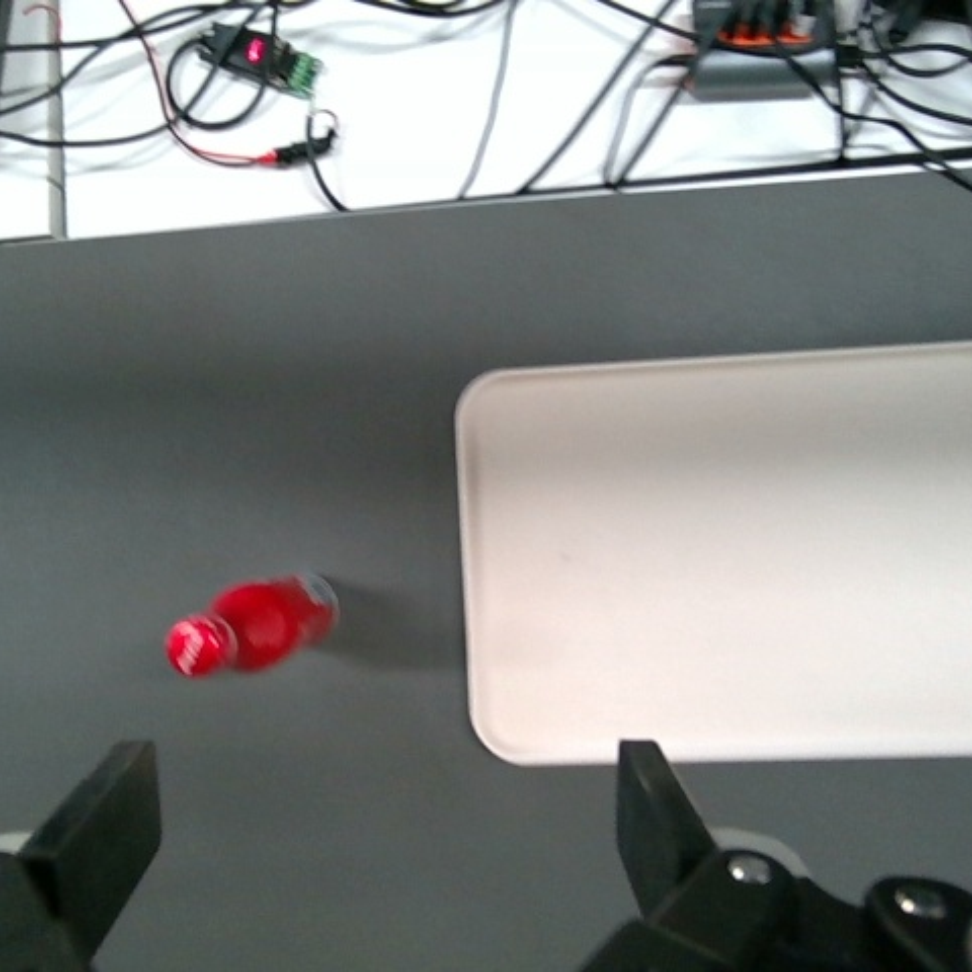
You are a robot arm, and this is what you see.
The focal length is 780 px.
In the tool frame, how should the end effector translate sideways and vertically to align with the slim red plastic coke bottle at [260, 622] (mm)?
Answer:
left by 85 mm and down by 57 mm
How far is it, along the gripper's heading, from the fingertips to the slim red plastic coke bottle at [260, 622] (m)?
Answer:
0.270 m
